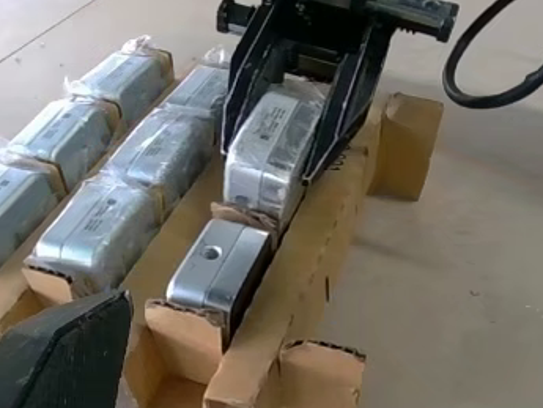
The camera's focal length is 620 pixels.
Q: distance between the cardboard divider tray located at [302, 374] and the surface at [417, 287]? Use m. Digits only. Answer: 0.080
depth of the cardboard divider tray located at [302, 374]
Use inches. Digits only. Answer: 7.1
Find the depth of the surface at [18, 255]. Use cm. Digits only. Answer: 21.8
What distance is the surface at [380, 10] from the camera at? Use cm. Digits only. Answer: 23.9
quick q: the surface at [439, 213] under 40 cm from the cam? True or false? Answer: true
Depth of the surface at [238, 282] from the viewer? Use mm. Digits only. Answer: 191
